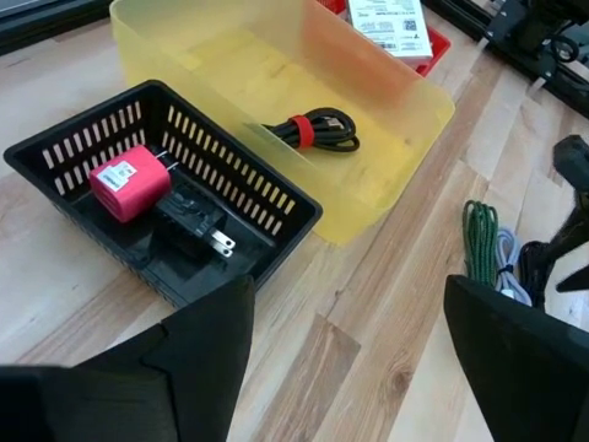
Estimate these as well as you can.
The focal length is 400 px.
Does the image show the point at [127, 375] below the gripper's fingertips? Yes.
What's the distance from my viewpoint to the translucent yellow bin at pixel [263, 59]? Maybe 41.9 centimeters.
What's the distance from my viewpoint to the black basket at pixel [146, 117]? Maybe 28.8 centimeters.
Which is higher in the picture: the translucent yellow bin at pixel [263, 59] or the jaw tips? In the picture, the translucent yellow bin at pixel [263, 59] appears higher than the jaw tips.
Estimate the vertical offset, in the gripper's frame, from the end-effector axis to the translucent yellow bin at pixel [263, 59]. Approximately 7.6 centimeters up.
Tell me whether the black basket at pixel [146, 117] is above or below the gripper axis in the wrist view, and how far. That's 3.0 centimeters up, gripper frame.
